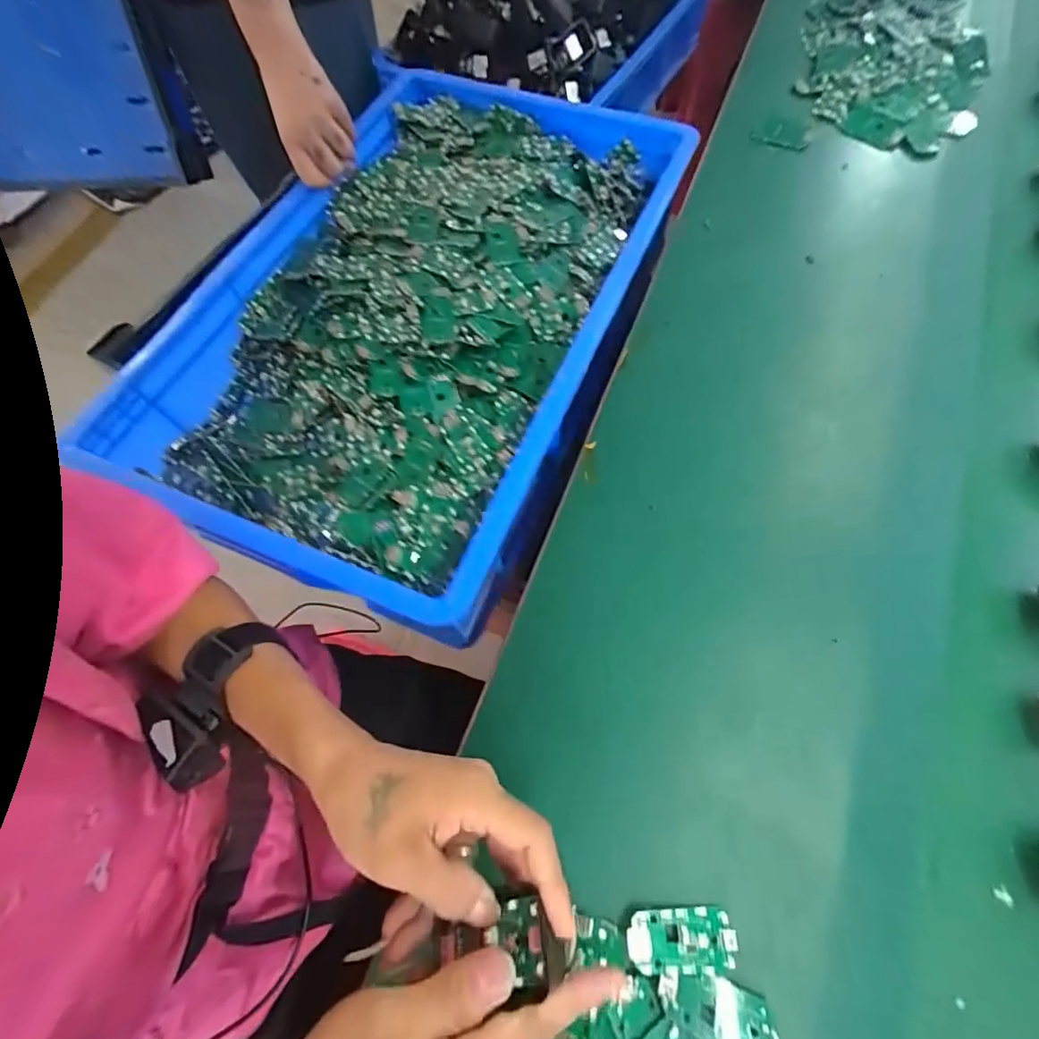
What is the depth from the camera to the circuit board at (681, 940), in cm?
30.6
